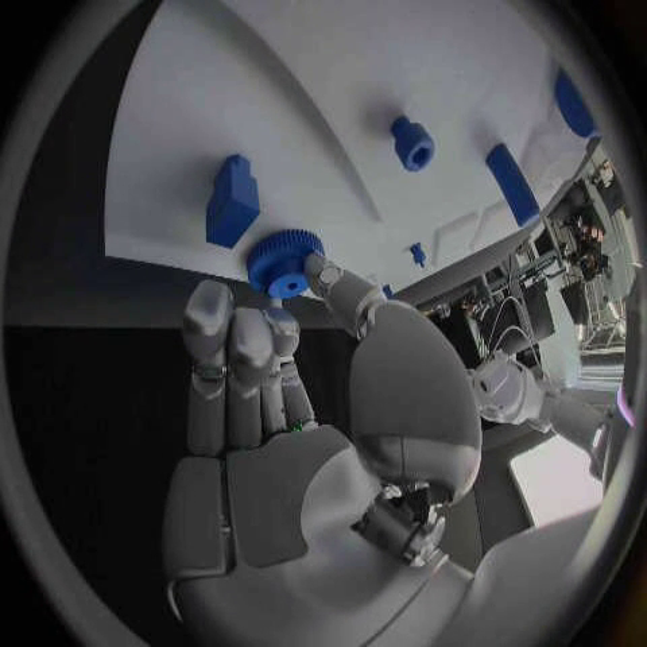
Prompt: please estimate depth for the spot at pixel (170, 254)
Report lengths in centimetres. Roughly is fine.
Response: Around 9 cm.

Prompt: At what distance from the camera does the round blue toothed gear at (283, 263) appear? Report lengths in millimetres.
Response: The round blue toothed gear at (283, 263) sits about 119 mm away.

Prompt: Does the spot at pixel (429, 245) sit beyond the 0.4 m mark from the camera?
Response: no

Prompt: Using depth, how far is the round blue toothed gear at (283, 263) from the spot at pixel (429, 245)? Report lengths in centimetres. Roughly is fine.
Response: Estimated: 18 cm.

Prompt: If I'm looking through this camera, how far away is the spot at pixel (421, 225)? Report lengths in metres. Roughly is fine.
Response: Approximately 0.14 m.

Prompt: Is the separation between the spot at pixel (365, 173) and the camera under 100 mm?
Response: yes

